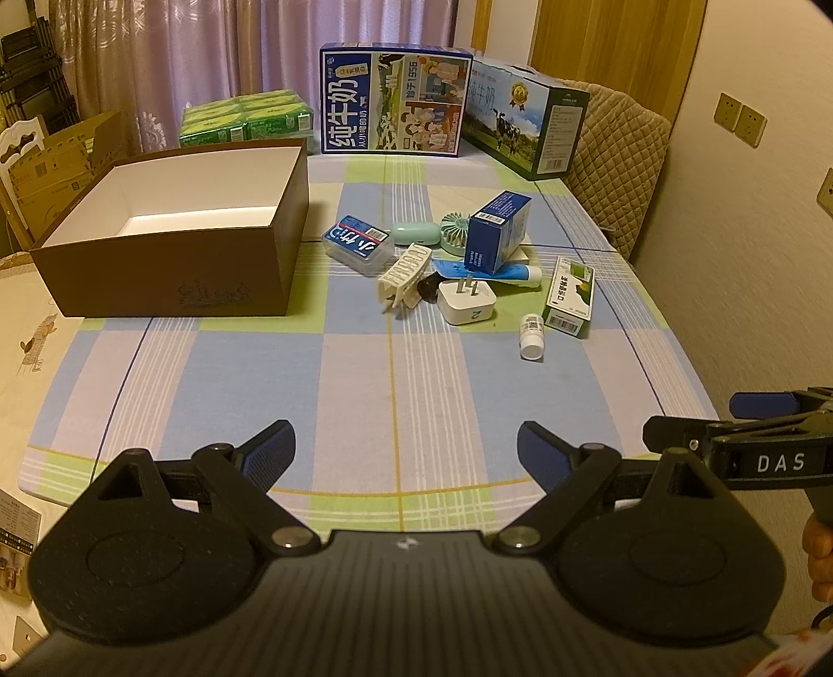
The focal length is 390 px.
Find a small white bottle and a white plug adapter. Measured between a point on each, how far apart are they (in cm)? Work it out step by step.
Small white bottle: at (532, 336), depth ≈ 39.7 cm
White plug adapter: at (465, 305), depth ≈ 42.0 cm
Gap in the image plane ≈ 7.8 cm
Depth gap = 42.0 − 39.7 = 2.3 cm
Total distance = √(gap in the image plane² + depth gap²) = √(7.8² + 2.3²) = 8.1 cm
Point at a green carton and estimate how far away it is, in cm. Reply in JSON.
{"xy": [569, 297], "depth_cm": 43.8}
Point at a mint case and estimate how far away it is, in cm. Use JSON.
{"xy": [415, 233], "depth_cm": 51.9}
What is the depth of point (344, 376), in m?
0.377
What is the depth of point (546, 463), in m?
0.107
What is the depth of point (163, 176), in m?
0.498
